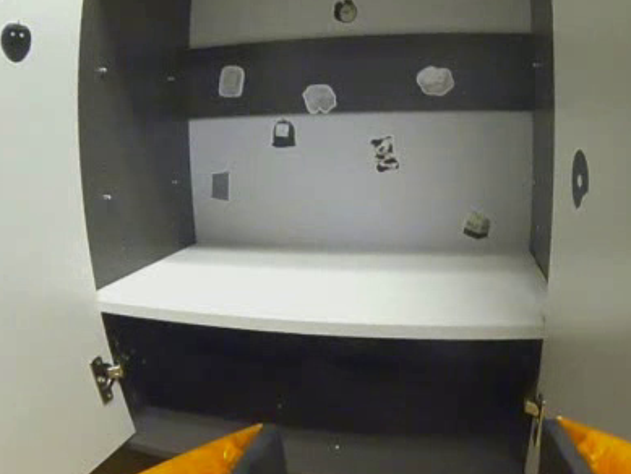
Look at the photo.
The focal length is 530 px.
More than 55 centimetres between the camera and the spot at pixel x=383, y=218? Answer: yes
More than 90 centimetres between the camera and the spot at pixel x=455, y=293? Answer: no
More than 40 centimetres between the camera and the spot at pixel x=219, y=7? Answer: yes
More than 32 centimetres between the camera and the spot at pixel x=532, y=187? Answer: yes
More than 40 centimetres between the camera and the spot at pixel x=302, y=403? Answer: yes
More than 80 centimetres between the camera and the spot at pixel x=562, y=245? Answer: no
